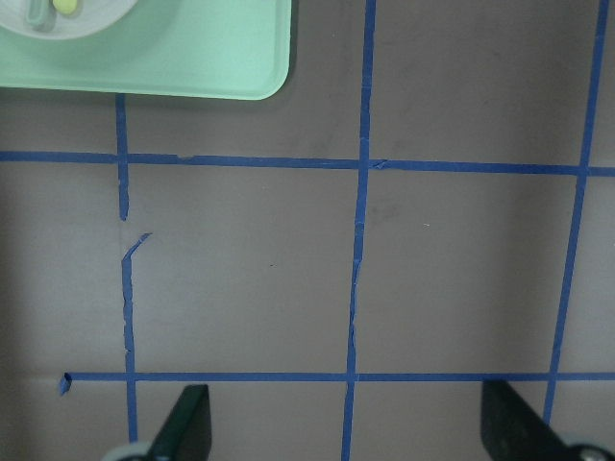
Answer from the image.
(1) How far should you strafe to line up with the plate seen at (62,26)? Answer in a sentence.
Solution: Lining my fingers up with the plate seen at (62,26) takes a sideways move of 24.7 centimetres left.
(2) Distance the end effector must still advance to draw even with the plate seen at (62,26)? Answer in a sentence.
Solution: The forward offset of the plate seen at (62,26) from the gripper's fingertips along the gripper's pointing direction is 28.0 centimetres.
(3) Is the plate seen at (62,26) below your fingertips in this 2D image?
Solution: No.
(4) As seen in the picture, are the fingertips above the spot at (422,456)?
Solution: Yes.
